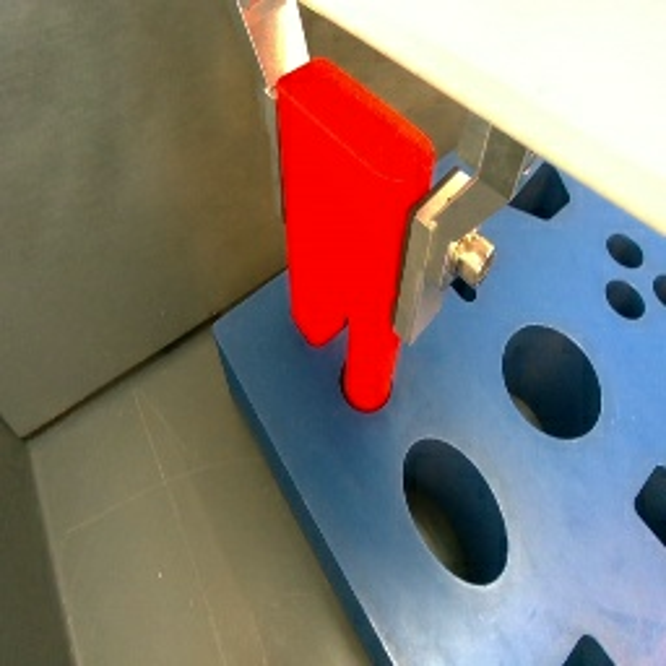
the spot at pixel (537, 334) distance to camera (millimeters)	198
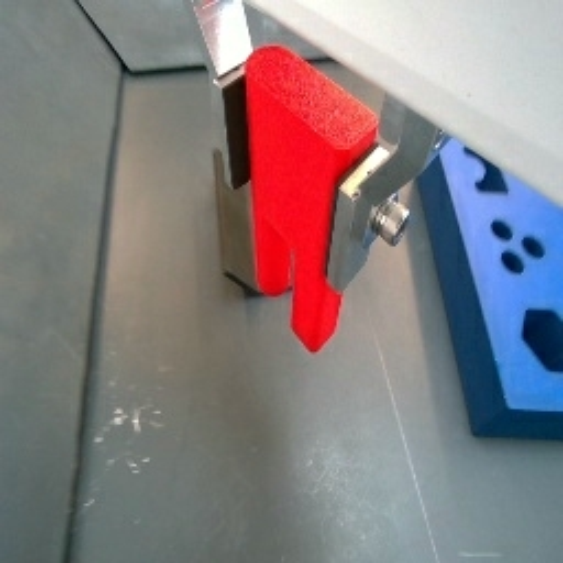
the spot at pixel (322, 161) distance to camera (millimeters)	109
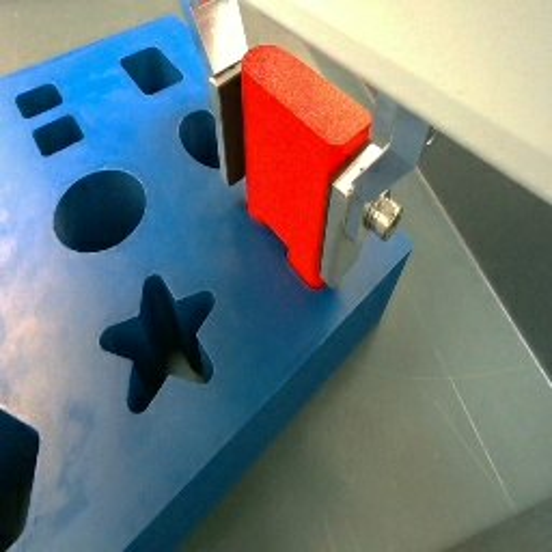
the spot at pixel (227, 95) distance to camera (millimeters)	133
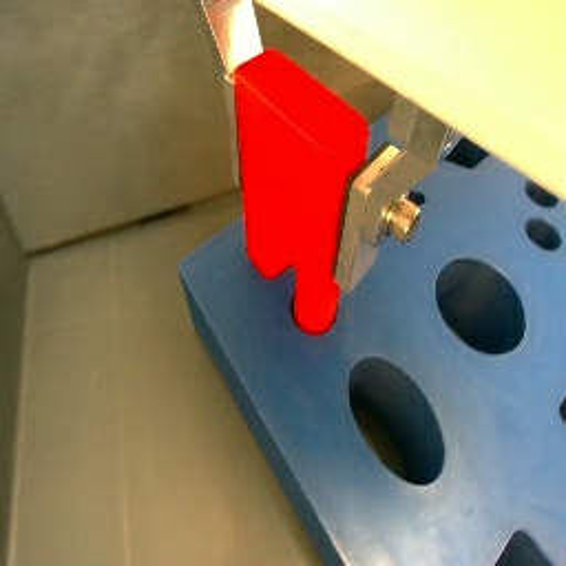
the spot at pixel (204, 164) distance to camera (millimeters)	255
